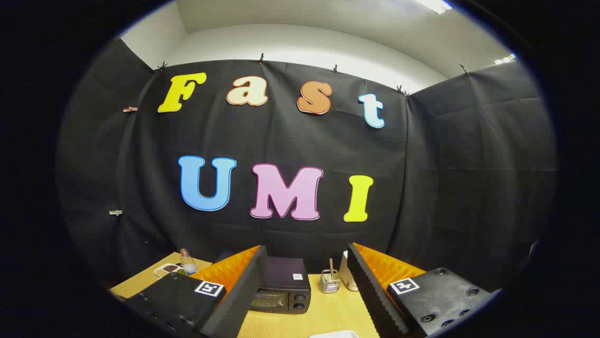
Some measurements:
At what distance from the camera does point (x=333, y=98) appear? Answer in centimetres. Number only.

88.8

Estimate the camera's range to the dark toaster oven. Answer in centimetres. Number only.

40.1

